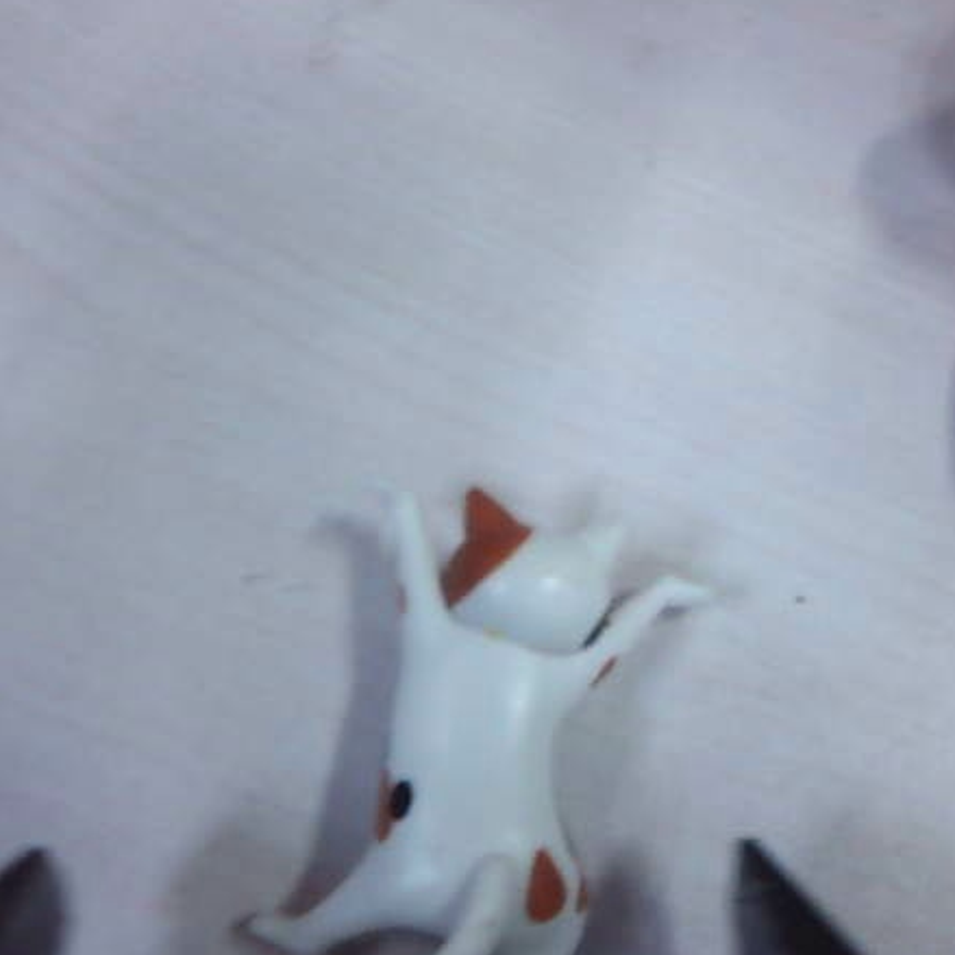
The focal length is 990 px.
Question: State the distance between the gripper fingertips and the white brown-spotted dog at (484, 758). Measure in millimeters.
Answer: Around 15 millimeters, I'd say.

